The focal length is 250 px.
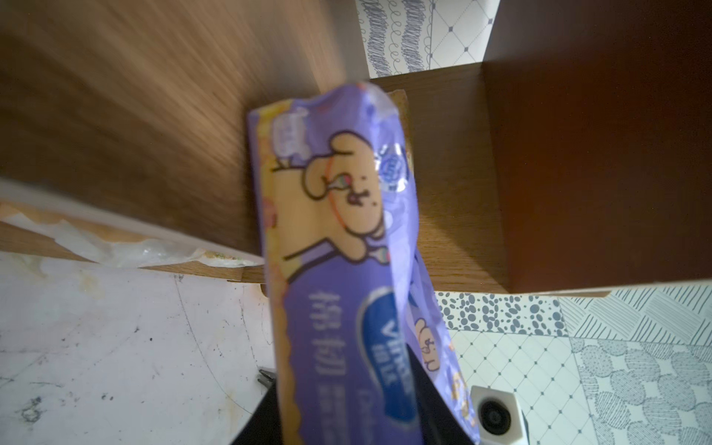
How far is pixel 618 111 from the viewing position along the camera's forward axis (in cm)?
11.2

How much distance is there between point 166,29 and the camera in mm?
55

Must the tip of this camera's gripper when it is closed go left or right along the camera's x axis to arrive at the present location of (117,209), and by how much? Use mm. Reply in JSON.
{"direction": "left", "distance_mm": 42}

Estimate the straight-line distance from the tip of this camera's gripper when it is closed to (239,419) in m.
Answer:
0.338

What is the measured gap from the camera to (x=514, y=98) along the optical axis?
0.730 feet

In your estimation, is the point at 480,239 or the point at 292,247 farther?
the point at 480,239

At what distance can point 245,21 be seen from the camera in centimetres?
8.2

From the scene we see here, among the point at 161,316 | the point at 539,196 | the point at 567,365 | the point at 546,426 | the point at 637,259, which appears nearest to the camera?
the point at 637,259

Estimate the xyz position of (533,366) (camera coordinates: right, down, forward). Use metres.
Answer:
(0.445, 0.343, 0.610)

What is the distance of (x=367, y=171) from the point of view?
0.064 m

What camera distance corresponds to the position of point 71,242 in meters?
0.125

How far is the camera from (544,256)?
17.5cm

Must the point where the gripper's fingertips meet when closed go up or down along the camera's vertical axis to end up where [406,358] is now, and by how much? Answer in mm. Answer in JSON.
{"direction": "up", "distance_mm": 18}

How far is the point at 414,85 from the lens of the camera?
1.064 feet

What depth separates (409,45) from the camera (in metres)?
0.414

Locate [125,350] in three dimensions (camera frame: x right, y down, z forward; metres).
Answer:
(-0.181, 0.100, 0.199)

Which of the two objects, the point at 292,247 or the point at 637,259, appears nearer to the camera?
the point at 292,247

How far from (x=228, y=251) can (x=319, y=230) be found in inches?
1.26

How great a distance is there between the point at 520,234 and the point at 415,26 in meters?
0.346

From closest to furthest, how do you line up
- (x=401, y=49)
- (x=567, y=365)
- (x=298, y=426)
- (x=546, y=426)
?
(x=298, y=426), (x=401, y=49), (x=546, y=426), (x=567, y=365)

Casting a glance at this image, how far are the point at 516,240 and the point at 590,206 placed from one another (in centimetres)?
9.9

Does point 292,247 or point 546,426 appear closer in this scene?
point 292,247

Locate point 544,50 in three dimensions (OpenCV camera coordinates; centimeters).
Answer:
(13.5, -10.8, 17.3)

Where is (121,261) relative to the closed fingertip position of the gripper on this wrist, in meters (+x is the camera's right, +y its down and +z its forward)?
(-0.139, -0.025, 0.055)

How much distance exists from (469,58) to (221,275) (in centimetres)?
48.6

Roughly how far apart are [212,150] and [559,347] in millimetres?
838

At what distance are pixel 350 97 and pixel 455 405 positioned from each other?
0.120 metres
